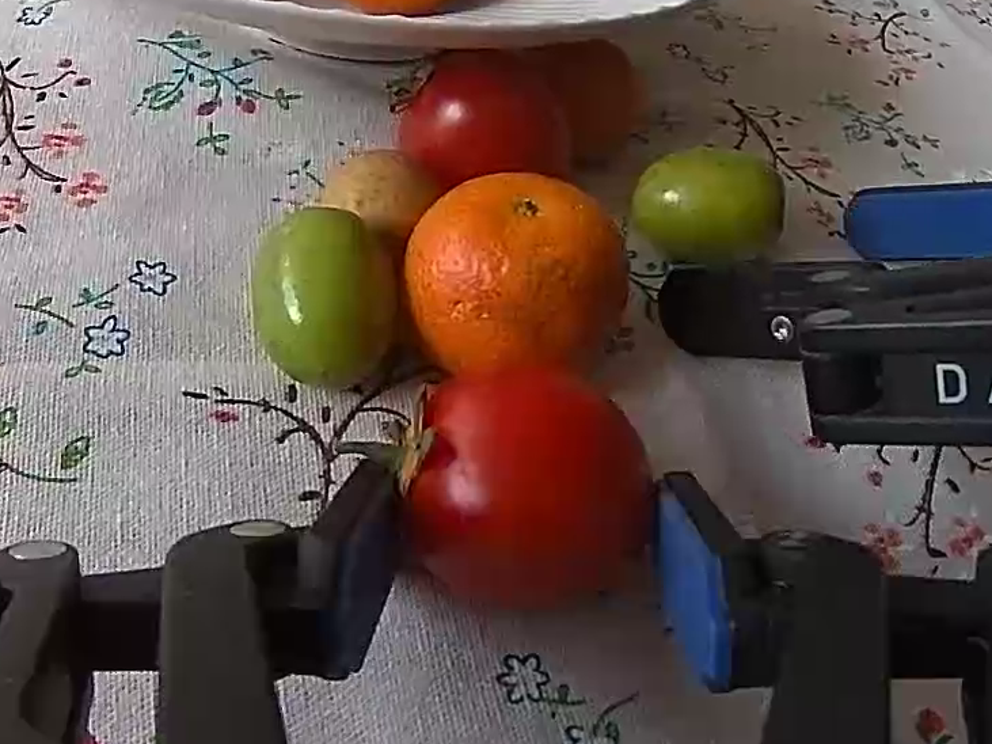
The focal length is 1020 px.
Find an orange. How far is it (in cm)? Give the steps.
Position in the image: (513, 272)
Edge pixels: (402, 277), (624, 272)
Span in the image = √((624 − 402)² + (277 − 272)²) = 222 px
Real span ≈ 4.0 cm
Depth = focal length × real span / span in the image = 1020 × 4.0 / 222 = 18.4 cm
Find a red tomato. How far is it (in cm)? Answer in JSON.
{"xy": [528, 484], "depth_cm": 13.4}
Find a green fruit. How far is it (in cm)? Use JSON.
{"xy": [326, 296], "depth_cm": 17.1}
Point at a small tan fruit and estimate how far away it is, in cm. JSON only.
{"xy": [380, 192], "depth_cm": 19.4}
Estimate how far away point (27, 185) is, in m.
0.201
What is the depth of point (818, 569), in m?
0.094
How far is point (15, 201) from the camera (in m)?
0.197
